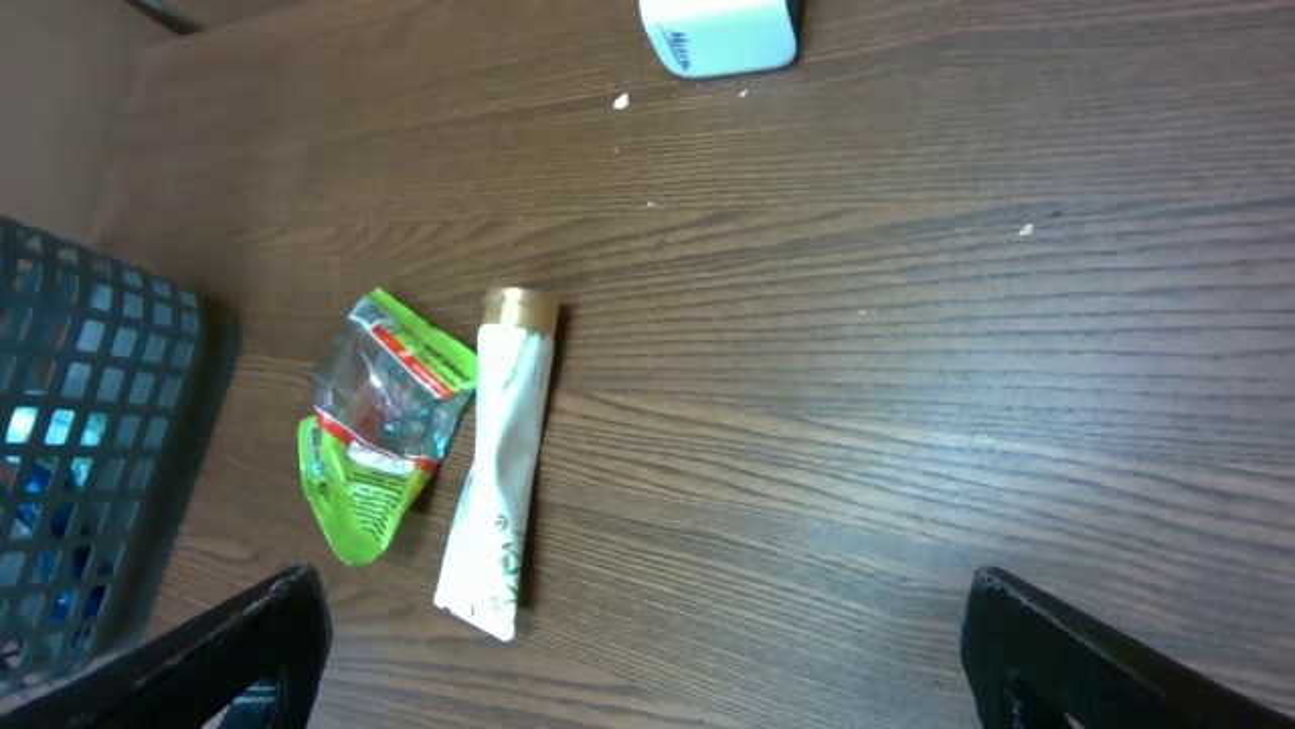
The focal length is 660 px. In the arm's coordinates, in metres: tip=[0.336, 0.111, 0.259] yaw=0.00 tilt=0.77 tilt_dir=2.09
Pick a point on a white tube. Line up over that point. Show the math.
White tube: at (478, 580)
Where the gripper would land: (872, 537)
Gap right in the image ≈ -0.227 m
Gap up in the image ≈ -0.029 m
Image right, in the arm's axes = (cos(yaw), sin(yaw)) = (cos(0.00), sin(0.00)) = (1.000, 0.000)
Image up, in the arm's axes = (-sin(yaw), cos(yaw)) = (0.000, 1.000)
Move = gap right * image right + gap up * image up = -0.227 * (1.000, 0.000) + (-0.029) * (0.000, 1.000) = (-0.227, -0.029) m
Goal = tip + move = (0.336, 0.111) + (-0.227, -0.029) = (0.109, 0.082) m
Length of the move = sqrt((-0.227)^2 + (-0.029)^2) = 0.229 m
Already lined up (within 0.02 m)? 0.229 >= 0.02, so no
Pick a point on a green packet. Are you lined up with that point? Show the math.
Green packet: at (397, 367)
Where the gripper would land: (872, 537)
Gap right in the image ≈ -0.307 m
Gap up in the image ≈ 0.110 m
Image right, in the arm's axes = (cos(yaw), sin(yaw)) = (cos(0.00), sin(0.00)) = (1.000, 0.000)
Image up, in the arm's axes = (-sin(yaw), cos(yaw)) = (0.000, 1.000)
Move = gap right * image right + gap up * image up = -0.307 * (1.000, 0.000) + 0.110 * (0.000, 1.000) = (-0.307, 0.110) m
Goal = tip + move = (0.336, 0.111) + (-0.307, 0.110) = (0.029, 0.221) m
Length of the move = sqrt((-0.307)^2 + 0.110^2) = 0.326 m
Lined up (within 0.02 m)? 0.326 >= 0.02, so no
